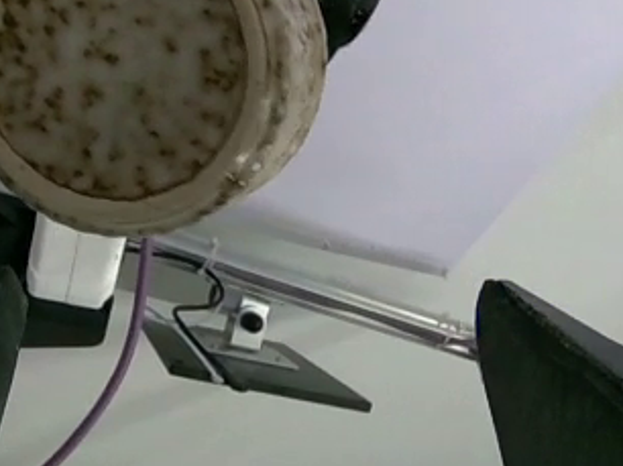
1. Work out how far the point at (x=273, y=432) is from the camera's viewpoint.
about 1251mm
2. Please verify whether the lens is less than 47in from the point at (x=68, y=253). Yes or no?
yes
